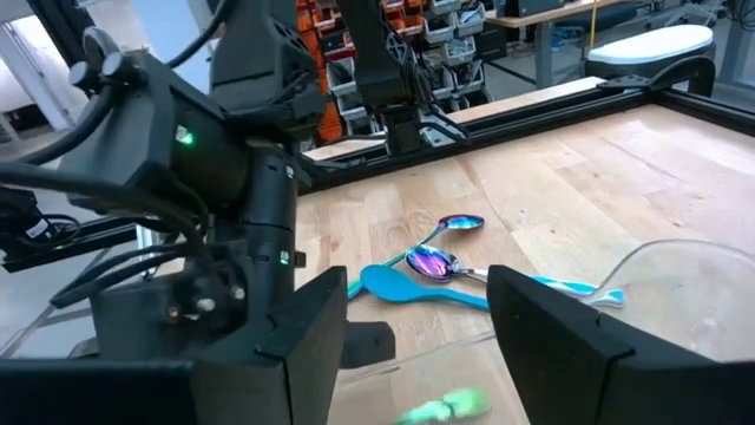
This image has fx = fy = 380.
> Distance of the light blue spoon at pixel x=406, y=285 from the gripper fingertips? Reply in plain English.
The separation between the fingertips and the light blue spoon at pixel x=406, y=285 measures 9.5 inches.
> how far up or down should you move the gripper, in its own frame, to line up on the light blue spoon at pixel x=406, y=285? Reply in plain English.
For the arm to point straight at the light blue spoon at pixel x=406, y=285, its up/down shift in the tool frame is 5.0 inches down.
